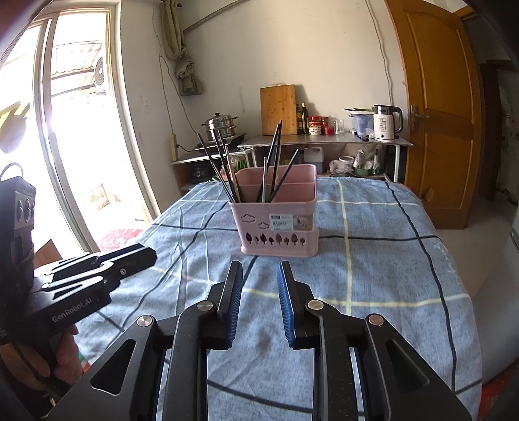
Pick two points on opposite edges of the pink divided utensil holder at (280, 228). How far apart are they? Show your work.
Actual size ~ 13.8 cm
Opposite edges: (232, 213), (315, 210)
Apparent size = sqrt((315 - 232)**2 + (213 - 210)**2) = 83 px
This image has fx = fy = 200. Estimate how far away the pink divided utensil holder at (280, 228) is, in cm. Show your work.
Depth = focal length * actual size / apparent size = 200 * 13.8 / 83 = 33.3 cm
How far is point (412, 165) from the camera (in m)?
1.08
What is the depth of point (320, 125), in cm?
141.8
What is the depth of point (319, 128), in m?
1.37
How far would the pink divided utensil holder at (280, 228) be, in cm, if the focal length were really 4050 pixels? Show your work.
Depth = focal length * actual size / apparent size = 4050 * 13.8 / 83 = 673.4 cm
